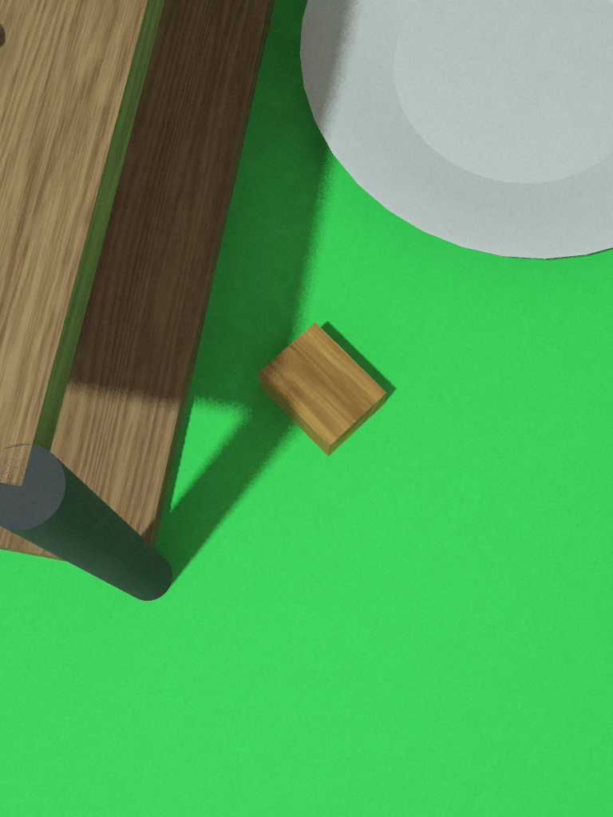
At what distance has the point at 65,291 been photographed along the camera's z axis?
0.261m

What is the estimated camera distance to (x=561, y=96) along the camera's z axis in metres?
0.513

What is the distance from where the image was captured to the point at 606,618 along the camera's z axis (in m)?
0.448

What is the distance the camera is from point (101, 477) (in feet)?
1.466

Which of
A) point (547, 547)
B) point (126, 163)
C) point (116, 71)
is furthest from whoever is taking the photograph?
point (126, 163)

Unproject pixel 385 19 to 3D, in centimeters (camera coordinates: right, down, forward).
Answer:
(4.1, -20.1, 52.1)

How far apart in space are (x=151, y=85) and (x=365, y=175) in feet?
0.383

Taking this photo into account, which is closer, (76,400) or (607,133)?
(76,400)

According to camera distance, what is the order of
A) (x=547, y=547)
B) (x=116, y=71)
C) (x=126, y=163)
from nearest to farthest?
(x=116, y=71) → (x=547, y=547) → (x=126, y=163)

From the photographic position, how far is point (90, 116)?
27.5cm

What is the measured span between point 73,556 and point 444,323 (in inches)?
9.68

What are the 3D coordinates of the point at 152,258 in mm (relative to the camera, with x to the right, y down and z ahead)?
(-73, -71, 475)

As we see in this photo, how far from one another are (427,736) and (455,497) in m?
0.106

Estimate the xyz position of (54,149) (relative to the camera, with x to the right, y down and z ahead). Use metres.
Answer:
(-0.068, -0.070, 0.272)

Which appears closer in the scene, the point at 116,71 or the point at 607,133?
the point at 116,71

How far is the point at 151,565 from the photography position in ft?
1.280

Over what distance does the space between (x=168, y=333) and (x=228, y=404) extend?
43 millimetres

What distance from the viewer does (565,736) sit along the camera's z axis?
434mm

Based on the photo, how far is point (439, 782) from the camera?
1.408 feet

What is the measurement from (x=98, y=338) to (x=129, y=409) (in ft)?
0.123

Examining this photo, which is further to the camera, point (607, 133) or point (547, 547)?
point (607, 133)

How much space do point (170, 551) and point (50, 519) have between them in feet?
0.692

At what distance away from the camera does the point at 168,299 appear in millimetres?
469
